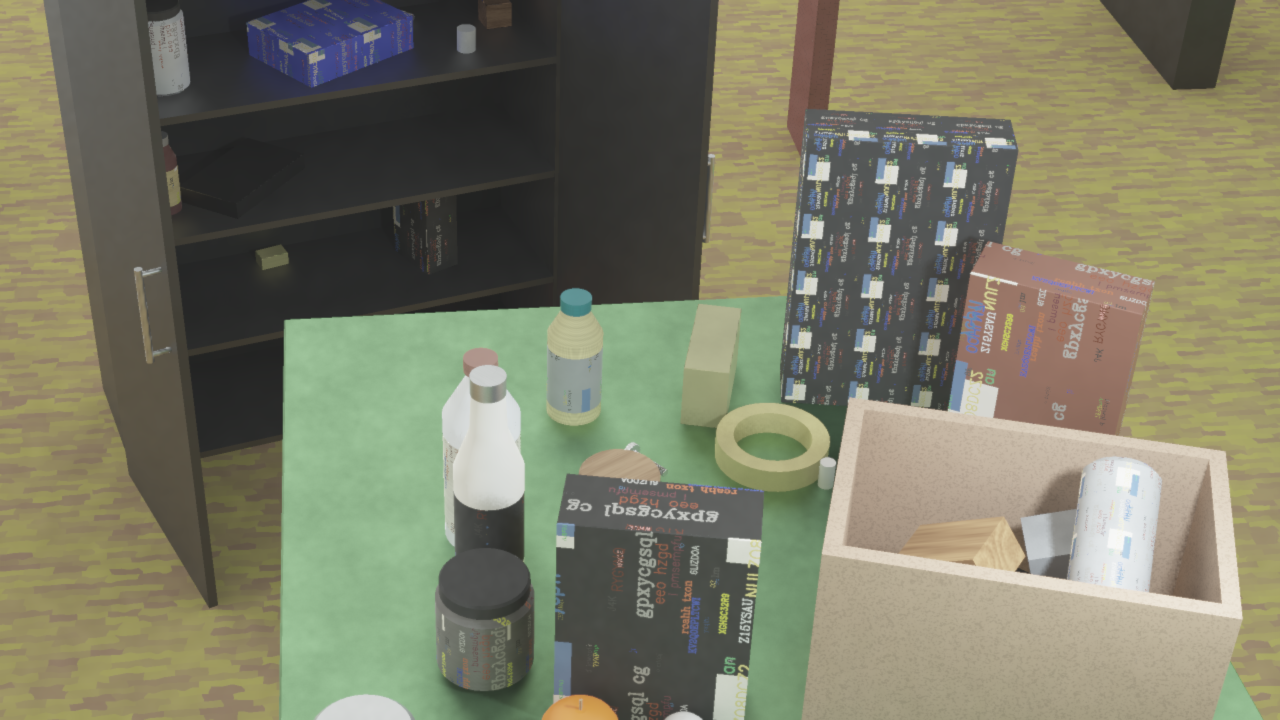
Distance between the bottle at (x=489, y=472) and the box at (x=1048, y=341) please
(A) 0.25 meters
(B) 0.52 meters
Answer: B
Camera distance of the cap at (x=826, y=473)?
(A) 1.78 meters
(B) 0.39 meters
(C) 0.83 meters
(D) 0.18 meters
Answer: A
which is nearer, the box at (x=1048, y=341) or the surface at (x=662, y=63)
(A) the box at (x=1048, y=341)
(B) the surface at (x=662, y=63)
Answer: A
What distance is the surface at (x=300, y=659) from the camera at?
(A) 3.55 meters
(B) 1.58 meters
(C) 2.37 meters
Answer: B
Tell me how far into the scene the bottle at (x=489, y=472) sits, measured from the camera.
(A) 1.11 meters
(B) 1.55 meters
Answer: B
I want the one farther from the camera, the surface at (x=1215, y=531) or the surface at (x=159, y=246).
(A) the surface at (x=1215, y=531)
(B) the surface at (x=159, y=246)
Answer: B
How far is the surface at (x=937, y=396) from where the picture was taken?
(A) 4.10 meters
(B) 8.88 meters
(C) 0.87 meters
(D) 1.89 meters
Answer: D
